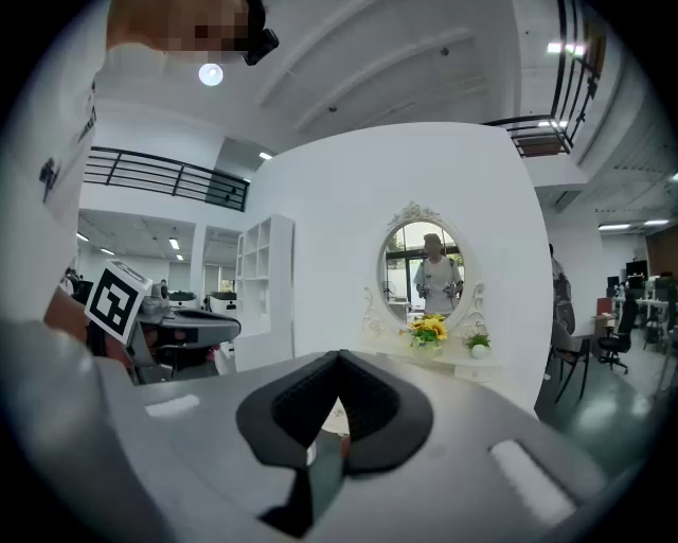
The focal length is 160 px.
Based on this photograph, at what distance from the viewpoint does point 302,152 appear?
70.55 inches

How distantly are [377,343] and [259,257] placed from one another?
4.708 ft

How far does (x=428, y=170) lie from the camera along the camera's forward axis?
77.1 cm

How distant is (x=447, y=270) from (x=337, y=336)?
0.890 metres

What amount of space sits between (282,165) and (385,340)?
2.680 m

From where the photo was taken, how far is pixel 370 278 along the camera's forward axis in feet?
3.097

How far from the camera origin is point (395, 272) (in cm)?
88.3

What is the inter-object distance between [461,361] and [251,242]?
2.223 meters

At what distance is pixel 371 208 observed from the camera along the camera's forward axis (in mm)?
1019

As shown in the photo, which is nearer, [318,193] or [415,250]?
[415,250]

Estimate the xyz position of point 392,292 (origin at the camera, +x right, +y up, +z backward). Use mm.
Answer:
(311, -119, -887)

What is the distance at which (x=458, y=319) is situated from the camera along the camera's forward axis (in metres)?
0.634

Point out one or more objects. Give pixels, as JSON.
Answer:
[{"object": "mirror", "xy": [424, 269]}]

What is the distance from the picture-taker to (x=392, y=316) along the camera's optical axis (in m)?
0.840

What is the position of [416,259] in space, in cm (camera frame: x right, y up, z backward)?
(42.3, 6.6, -80.7)

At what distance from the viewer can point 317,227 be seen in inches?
55.63

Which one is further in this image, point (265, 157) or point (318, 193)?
point (265, 157)

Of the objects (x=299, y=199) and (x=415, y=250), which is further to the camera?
(x=299, y=199)
